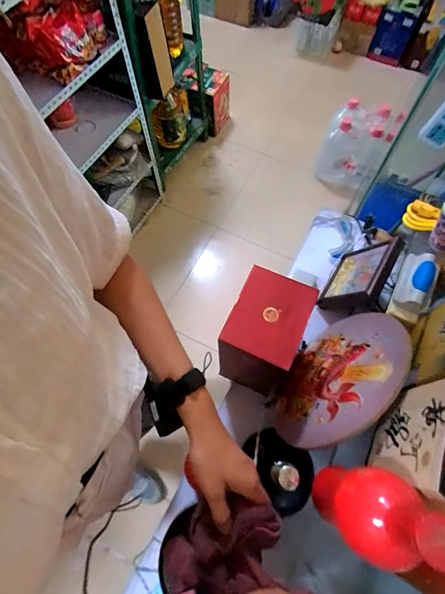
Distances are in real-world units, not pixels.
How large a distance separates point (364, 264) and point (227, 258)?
1005 millimetres

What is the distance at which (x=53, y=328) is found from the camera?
0.757 feet

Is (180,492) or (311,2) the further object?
(311,2)

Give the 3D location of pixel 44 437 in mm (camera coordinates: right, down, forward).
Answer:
(-125, 99, 233)

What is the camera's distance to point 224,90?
178.2 cm

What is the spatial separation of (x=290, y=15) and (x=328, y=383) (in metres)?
2.370

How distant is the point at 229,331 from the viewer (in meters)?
0.535

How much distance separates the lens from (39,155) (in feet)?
0.801

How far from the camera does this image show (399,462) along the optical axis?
1.358ft

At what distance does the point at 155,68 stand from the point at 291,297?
1126 mm

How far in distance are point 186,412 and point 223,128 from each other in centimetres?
197.8

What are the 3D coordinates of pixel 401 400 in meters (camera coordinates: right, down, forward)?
(0.265, 0.153, 0.490)

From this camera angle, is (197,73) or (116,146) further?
(197,73)

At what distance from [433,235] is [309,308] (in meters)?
0.340

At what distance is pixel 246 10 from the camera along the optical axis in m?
2.039

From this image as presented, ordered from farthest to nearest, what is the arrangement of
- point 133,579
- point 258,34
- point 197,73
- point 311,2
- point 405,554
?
point 258,34
point 311,2
point 197,73
point 133,579
point 405,554

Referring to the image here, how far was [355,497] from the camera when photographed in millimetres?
355

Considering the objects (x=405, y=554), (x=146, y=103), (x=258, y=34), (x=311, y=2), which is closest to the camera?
(x=405, y=554)

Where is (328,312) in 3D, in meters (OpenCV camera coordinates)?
(0.265, 0.038, 0.828)

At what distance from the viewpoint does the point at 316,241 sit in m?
0.944

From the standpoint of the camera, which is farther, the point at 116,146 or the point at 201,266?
the point at 201,266

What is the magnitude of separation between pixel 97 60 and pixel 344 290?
1.005m

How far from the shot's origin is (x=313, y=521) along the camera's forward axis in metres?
0.652
